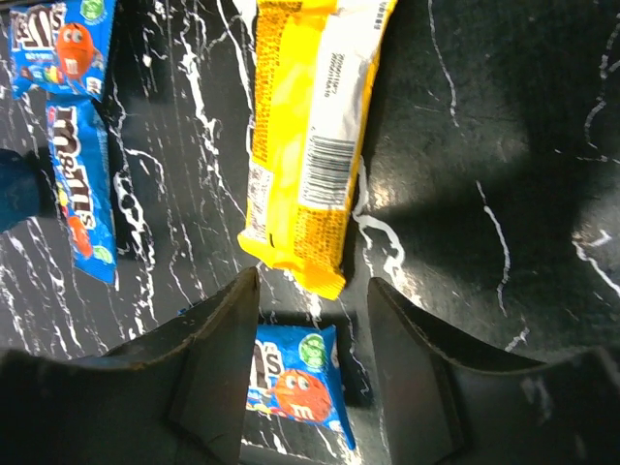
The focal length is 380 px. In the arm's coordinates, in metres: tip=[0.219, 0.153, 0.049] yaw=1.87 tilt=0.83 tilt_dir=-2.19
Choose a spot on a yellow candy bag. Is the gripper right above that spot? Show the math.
Yellow candy bag: at (317, 46)
Where the gripper would land: (355, 261)
Error right in the picture ≈ -0.006 m
Error up in the picture ≈ 0.091 m
Picture right, in the arm's axes = (cos(yaw), sin(yaw)) = (cos(1.87), sin(1.87)) = (-0.295, 0.956)
Picture up, in the arm's axes = (-sin(yaw), cos(yaw)) = (-0.956, -0.295)
Move = error right × picture right + error up × picture up = -0.006 × (-0.295, 0.956) + 0.091 × (-0.956, -0.295) = (-0.085, -0.033) m
Goal = tip + move = (0.219, 0.153) + (-0.085, -0.033) = (0.134, 0.120) m
Length of the move = √((-0.085)² + (-0.033)²) = 0.091 m
Lined up (within 0.02 m)? 0.091 ≥ 0.02, so no
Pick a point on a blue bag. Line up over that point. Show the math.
Blue bag: at (295, 385)
Where the gripper would land: (355, 261)
Error right in the picture ≈ -0.023 m
Error up in the picture ≈ -0.065 m
Picture right, in the arm's axes = (cos(yaw), sin(yaw)) = (cos(1.87), sin(1.87)) = (-0.295, 0.956)
Picture up, in the arm's axes = (-sin(yaw), cos(yaw)) = (-0.956, -0.295)
Move = error right × picture right + error up × picture up = -0.023 × (-0.295, 0.956) + (-0.065) × (-0.956, -0.295) = (0.069, -0.003) m
Goal = tip + move = (0.219, 0.153) + (0.069, -0.003) = (0.288, 0.150) m
Length of the move = √(0.069² + (-0.003)²) = 0.069 m
Already lined up (within 0.02 m)? 0.069 ≥ 0.02, so no
